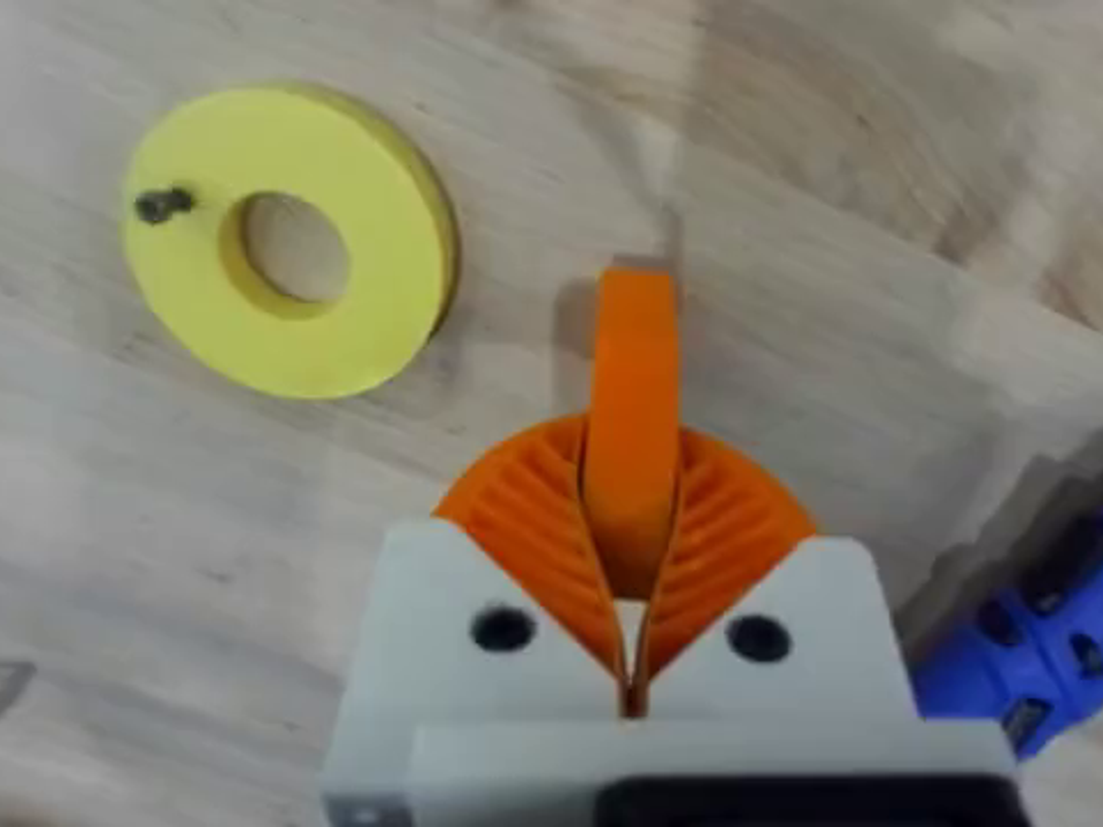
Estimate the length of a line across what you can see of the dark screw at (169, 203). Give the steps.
Physical size ≈ 1.5 cm
Edges: (137, 211), (195, 197)
Size in the image = √((195 - 137)² + (211 - 197)²) = 60 px
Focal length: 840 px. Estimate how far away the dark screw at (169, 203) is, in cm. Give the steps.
Distance from the camera = focal length · physical size / size in the image = 840 · 1.5 / 60 = 21.0 cm
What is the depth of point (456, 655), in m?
0.135
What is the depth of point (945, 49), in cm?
21.4
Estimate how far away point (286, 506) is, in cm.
29.3
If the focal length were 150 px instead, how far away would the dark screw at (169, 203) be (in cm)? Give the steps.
Distance from the camera = focal length · physical size / size in the image = 150 · 1.5 / 60 = 3.8 cm
